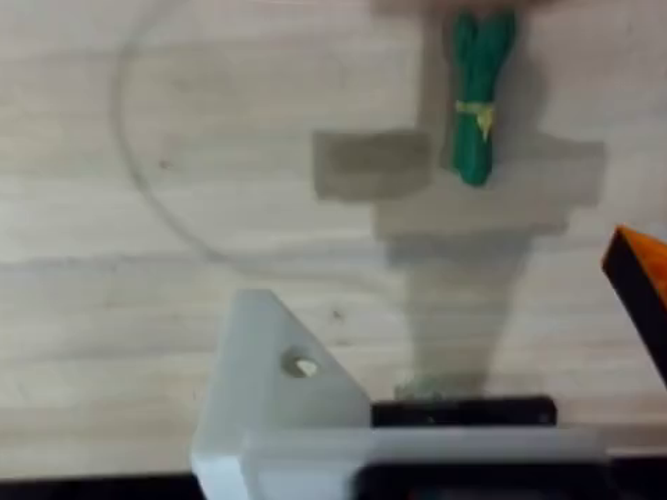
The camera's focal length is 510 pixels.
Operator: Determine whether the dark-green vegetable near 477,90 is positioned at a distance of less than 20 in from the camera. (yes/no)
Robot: yes
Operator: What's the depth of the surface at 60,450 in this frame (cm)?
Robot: That's 41.8 cm.
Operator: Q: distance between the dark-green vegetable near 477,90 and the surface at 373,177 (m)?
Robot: Around 0.084 m, point to point.
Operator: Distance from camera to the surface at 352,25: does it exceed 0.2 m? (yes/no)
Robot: yes
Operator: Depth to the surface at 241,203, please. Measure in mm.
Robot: Estimated at 346 mm.
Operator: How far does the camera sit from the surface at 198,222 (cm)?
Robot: Close to 35.3 cm.
